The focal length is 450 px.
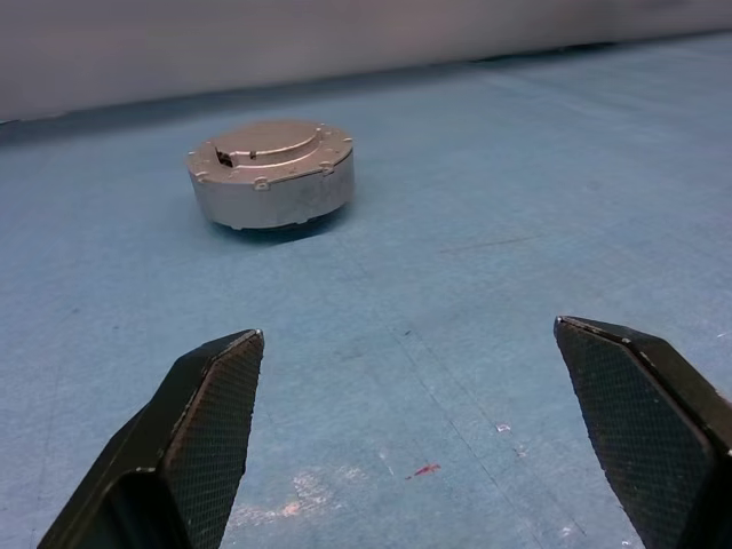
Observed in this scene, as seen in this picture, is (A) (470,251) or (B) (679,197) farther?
(B) (679,197)

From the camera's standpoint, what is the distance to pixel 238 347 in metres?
0.090

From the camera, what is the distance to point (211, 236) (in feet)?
0.965

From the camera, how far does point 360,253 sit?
265 mm

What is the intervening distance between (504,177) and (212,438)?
1.067 feet

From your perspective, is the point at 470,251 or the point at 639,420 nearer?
the point at 639,420

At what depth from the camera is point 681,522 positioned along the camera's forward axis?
65mm

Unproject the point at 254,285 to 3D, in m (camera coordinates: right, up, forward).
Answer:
(-0.060, -0.005, 0.246)

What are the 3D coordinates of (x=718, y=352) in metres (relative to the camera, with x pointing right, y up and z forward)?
(0.161, -0.035, 0.203)

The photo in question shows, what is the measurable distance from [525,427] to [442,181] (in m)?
0.213

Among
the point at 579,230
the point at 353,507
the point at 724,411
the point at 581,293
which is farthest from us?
the point at 579,230

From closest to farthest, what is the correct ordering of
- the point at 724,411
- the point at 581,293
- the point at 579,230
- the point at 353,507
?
the point at 724,411, the point at 353,507, the point at 581,293, the point at 579,230

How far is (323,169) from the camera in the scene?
267 millimetres

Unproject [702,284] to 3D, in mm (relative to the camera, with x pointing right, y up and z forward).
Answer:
(185, -4, 245)

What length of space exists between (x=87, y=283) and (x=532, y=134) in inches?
15.33

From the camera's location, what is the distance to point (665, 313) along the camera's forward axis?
0.225m

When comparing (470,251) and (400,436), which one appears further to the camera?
(470,251)

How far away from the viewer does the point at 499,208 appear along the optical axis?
31.2 cm

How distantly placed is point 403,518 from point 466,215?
203 millimetres

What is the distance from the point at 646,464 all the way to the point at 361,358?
0.143m

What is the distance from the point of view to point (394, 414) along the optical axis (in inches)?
7.29

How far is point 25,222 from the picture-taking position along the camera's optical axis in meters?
0.330

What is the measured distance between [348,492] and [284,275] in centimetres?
12.6
